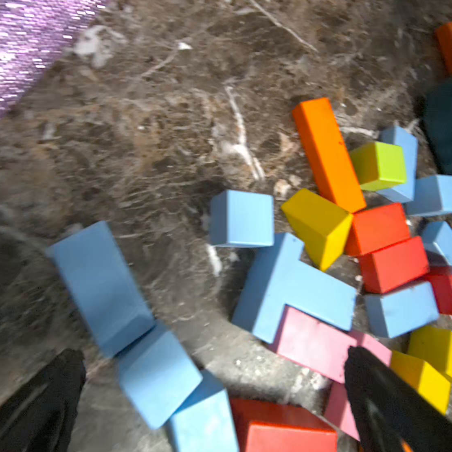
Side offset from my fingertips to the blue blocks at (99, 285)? Left: 5.6 centimetres.
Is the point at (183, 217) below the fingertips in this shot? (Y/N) N.
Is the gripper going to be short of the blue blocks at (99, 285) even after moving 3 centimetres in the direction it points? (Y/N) Y.
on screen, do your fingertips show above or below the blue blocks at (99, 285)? Below.
